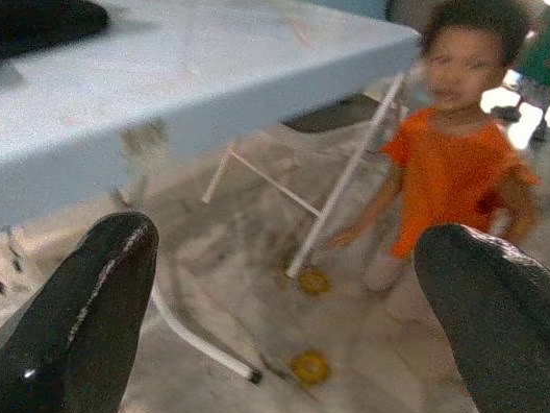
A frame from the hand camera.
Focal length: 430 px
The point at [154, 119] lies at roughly 0.265 m from the camera.
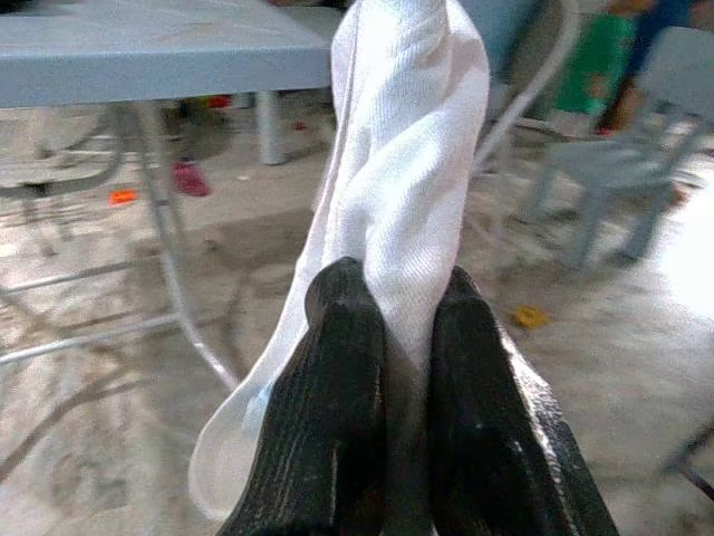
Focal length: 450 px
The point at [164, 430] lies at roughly 0.899 m from the camera.
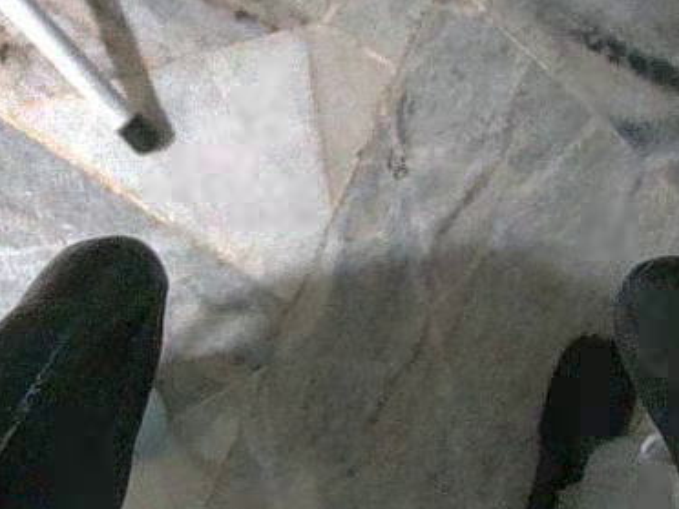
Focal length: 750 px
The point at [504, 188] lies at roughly 0.628 m from the camera.
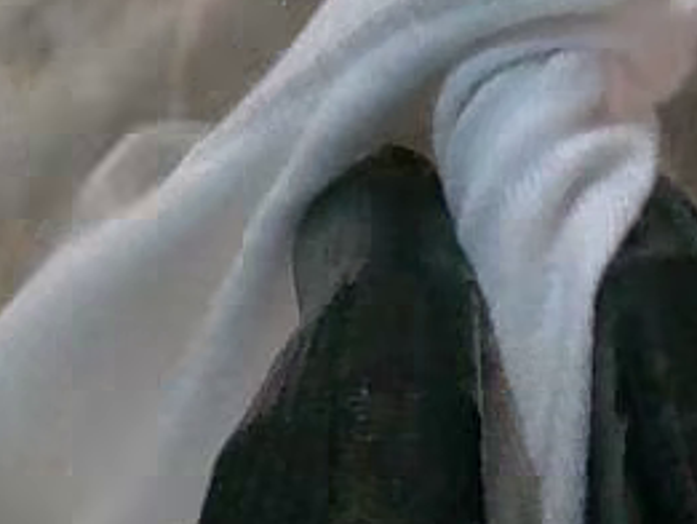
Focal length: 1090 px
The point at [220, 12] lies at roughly 1.024 m from the camera.
